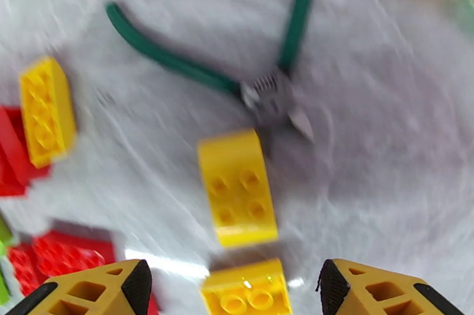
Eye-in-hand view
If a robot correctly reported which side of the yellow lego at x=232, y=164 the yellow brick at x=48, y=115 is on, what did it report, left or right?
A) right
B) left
B
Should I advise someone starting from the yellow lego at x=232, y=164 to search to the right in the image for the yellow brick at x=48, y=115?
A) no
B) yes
A
